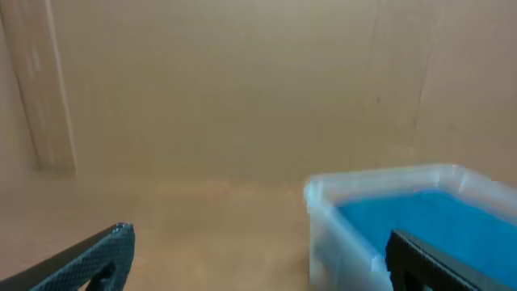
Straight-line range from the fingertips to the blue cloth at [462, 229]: 30 centimeters.
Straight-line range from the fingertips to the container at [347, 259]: 21 centimeters.
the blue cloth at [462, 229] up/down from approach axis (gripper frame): 14 centimeters down.
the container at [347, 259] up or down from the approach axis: Down.
